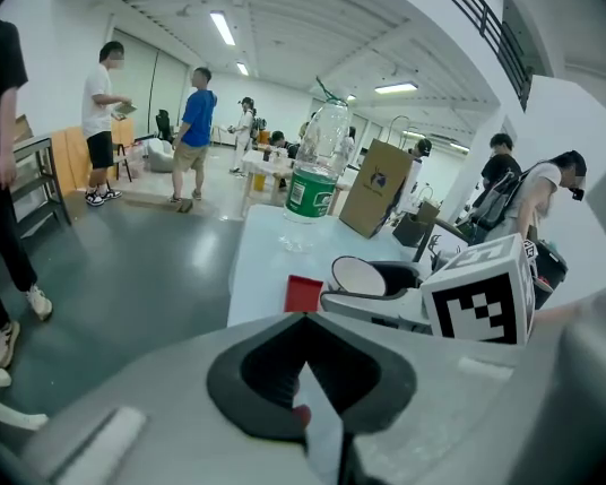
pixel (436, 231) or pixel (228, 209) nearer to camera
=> Pixel (436, 231).
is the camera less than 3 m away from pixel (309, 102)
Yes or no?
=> No.
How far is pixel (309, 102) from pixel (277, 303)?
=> Roughly 5.85 m.
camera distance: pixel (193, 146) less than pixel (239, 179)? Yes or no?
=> Yes.
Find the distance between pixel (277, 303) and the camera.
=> Roughly 0.25 m.
